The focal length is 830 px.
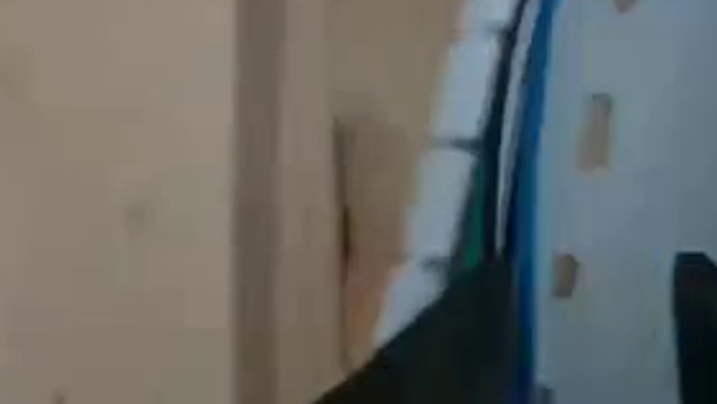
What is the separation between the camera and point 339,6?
144 millimetres

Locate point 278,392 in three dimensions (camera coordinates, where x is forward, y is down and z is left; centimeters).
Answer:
(14.1, 3.1, 1.2)

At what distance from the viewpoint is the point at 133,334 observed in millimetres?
143

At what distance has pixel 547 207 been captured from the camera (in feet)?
0.459

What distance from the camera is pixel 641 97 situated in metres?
0.139

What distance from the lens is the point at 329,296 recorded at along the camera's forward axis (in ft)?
0.464

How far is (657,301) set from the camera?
0.451ft

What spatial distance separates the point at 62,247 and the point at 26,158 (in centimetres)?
1.6

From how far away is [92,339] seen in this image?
14.4 centimetres

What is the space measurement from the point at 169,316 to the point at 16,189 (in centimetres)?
3.2

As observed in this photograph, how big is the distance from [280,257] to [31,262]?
0.129 ft

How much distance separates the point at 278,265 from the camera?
14.2 centimetres

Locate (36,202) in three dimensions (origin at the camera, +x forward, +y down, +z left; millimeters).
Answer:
(145, 0, 51)

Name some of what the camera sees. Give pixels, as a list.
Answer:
- cables (532, 57)

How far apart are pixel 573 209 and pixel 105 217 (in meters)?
0.078
